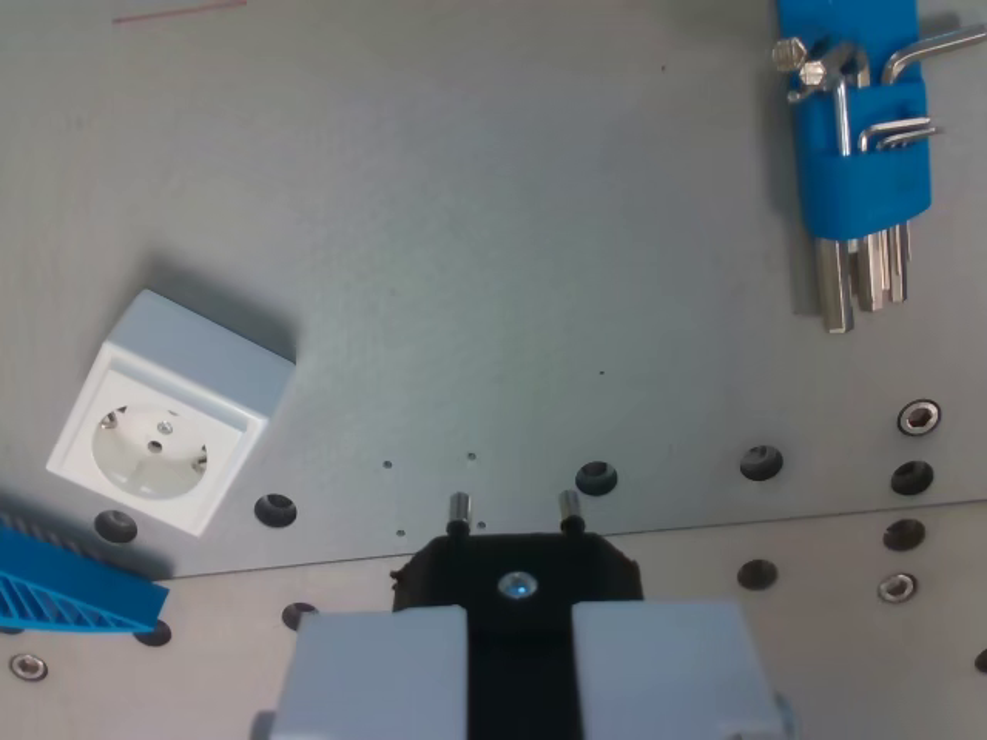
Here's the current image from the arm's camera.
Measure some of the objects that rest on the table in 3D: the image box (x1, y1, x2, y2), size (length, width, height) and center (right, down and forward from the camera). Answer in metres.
white power socket: [46, 291, 295, 536], [0.060, 0.060, 0.051], [-0.117, 0.015, 0.357] m

